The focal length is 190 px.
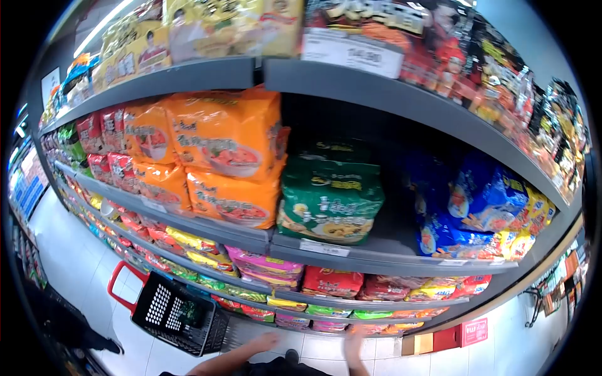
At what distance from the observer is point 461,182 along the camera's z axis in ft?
1.001

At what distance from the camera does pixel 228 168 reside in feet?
1.025

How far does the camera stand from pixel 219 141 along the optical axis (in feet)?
0.902

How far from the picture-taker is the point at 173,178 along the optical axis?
0.340 meters

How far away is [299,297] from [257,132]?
24.75 inches

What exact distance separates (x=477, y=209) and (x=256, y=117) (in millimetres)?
420

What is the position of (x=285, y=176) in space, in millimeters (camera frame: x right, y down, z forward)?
(-35, -36, 366)

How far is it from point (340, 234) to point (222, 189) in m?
0.251

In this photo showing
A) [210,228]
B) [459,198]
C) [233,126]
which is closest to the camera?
[233,126]

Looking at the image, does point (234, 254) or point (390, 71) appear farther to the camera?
point (234, 254)

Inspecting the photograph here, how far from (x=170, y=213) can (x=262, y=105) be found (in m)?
0.388

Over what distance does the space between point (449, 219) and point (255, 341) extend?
64.3cm

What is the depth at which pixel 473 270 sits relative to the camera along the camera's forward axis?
34.7cm

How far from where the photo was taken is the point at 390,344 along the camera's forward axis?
3.836 feet

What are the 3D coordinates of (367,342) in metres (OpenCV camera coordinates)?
(0.525, 1.208, 1.169)

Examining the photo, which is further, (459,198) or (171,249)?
(171,249)

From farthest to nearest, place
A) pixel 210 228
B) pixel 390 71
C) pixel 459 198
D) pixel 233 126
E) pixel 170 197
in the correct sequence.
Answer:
1. pixel 210 228
2. pixel 170 197
3. pixel 459 198
4. pixel 233 126
5. pixel 390 71

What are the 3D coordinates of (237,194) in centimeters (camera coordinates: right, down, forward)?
(-12.6, -0.3, 35.7)

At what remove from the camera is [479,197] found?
0.818 ft

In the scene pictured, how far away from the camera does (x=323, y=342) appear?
114.9 cm

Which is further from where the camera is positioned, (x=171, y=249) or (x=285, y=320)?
(x=285, y=320)

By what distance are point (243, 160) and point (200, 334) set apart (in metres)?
1.557

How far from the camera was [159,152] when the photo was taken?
31.4 centimetres
